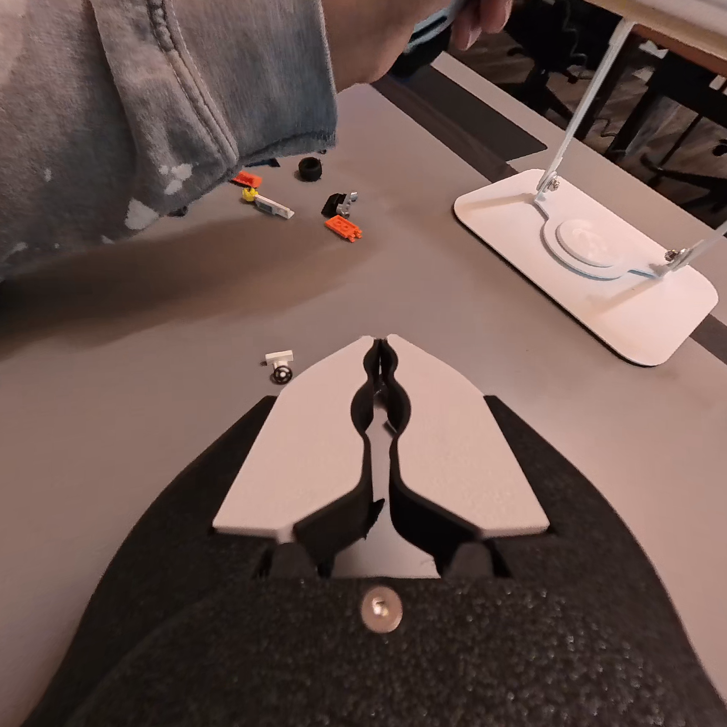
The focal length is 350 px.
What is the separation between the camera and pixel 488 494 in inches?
2.69

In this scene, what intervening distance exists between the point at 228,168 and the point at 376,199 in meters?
0.195

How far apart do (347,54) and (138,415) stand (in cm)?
20.0

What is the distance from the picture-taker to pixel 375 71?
16.0 cm

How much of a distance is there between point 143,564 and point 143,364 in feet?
0.586

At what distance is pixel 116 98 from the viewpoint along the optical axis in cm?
13.3

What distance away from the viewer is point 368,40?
0.146 metres

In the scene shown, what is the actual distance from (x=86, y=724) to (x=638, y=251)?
0.434 meters

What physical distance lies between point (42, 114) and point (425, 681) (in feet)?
0.635

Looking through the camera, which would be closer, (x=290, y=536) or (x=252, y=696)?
(x=252, y=696)

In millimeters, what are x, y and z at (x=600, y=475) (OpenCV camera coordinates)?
(146, 69, 206)

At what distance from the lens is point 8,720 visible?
0.132m

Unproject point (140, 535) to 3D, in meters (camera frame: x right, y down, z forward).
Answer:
(-0.039, 0.031, 0.065)

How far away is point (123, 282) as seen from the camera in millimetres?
240

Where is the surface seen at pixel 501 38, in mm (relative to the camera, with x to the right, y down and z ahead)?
(1177, -2742, 2901)

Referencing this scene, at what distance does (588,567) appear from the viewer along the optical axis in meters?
0.056

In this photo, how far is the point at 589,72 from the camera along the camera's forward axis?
152.2 cm

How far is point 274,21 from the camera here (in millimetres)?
125

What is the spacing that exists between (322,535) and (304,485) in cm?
1.0
